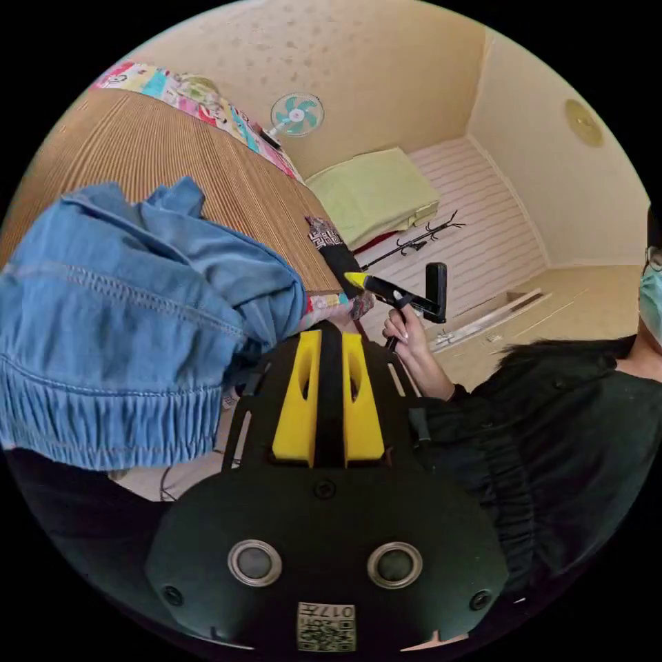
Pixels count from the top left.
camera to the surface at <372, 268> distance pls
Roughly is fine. About 232 centimeters
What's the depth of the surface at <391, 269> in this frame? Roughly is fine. About 228 centimeters
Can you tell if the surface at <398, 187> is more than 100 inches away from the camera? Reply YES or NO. NO
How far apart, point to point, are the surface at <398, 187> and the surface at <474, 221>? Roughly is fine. About 111 centimeters
